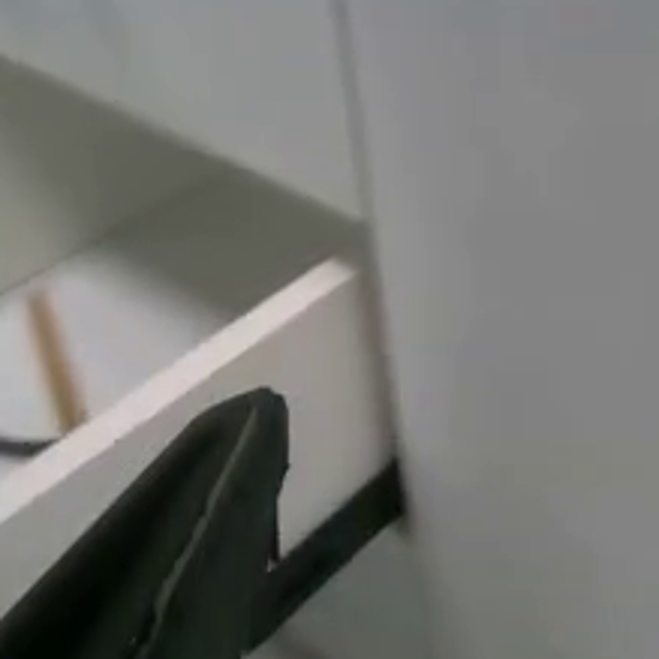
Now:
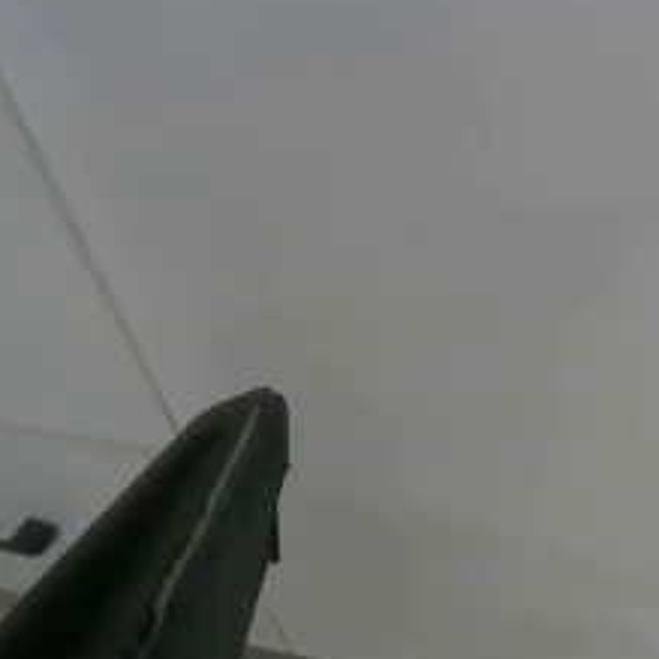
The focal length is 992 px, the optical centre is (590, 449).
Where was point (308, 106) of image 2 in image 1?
[648, 358]
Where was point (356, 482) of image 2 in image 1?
[563, 638]
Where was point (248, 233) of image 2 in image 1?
[552, 424]
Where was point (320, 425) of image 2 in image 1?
[550, 583]
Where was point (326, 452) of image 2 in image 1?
[546, 605]
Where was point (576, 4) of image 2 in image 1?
out of view
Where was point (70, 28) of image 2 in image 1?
[471, 234]
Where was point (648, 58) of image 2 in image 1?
out of view
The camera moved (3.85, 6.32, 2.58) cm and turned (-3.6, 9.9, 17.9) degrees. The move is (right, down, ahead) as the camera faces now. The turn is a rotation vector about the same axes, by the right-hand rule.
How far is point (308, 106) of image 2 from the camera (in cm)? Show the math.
Same point in image 1: (648, 358)
Lens distortion: small
Corrected for the turn = (648, 358) rotated by (3.6, -9.9, -17.9) degrees = (437, 308)
Parallax in y = 308 - 106 = 202 px
Pixels from centre = 308 - 449 = -141 px
Depth = (focal length * move down - pixels from centre * move ahead) / parallax = (992 * 6.32 - (-141) * 2.58) / 202 = (6269.44 - (-363.78)) / 202 = 6633.22 / 202 = 32.8 cm
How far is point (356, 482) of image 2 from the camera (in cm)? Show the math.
Same point in image 1: (563, 638)
Lens distortion: small
Corrected for the turn = (563, 638) rotated by (3.6, -9.9, -17.9) degrees = (444, 603)
Parallax in y = 603 - 482 = 121 px
Pixels from centre = 603 - 449 = 154 px
Depth = (focal length * move down - pixels from centre * move ahead) / parallax = (992 * 6.32 - 154 * 2.58) / 121 = (6269.44 - 397.32) / 121 = 5872.12 / 121 = 48.5 cm
